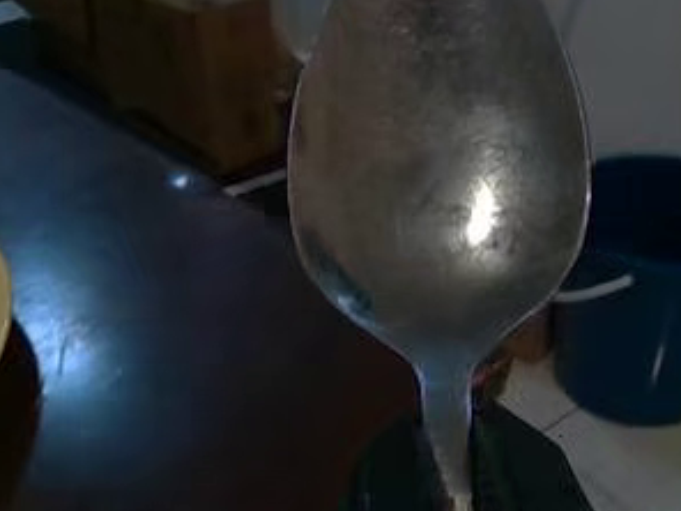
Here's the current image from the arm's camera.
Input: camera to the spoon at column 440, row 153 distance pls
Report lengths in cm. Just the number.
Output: 11.8
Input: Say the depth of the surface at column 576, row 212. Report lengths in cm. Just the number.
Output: 12.2
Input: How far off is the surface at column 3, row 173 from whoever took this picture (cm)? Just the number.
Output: 41.6
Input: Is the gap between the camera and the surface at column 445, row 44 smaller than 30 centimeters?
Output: yep
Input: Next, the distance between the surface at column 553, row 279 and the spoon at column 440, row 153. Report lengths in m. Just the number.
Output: 0.022
